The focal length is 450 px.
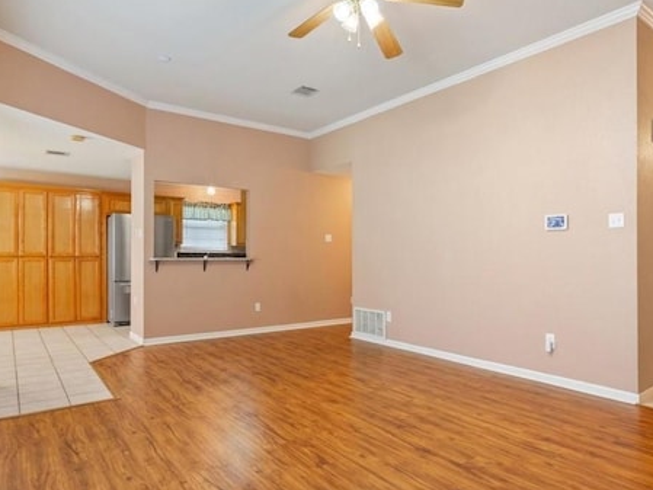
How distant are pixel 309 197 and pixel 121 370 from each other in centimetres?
348

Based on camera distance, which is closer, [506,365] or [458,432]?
[458,432]

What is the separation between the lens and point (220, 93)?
5161 mm

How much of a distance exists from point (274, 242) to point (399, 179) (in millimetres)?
2155

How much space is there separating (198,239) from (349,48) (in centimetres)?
356

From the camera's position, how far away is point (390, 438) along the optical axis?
2640mm

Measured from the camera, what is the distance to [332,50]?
3.93 m

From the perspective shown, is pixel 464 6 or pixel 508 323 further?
pixel 508 323

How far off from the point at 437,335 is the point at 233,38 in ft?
11.1

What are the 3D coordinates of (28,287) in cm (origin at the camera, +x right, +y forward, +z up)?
(-441, 715, -63)

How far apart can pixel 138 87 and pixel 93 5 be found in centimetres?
175

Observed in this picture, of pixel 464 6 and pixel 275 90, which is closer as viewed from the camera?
pixel 464 6

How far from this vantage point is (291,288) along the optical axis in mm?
6598

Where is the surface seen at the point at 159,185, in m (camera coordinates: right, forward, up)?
(-2.06, 5.84, 0.75)

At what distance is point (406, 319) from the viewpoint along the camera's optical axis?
5059 mm

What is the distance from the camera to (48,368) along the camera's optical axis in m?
4.58

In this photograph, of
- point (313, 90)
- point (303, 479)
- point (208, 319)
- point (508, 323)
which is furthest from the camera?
point (208, 319)

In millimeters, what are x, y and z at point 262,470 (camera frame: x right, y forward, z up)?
(-316, 2313, -1141)

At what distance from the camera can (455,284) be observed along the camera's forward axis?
14.6 feet

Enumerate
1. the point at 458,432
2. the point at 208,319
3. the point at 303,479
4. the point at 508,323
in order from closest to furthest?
the point at 303,479 < the point at 458,432 < the point at 508,323 < the point at 208,319

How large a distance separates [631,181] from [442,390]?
6.94 ft

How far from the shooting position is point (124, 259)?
7270 mm

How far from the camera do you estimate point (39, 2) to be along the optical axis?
337 centimetres
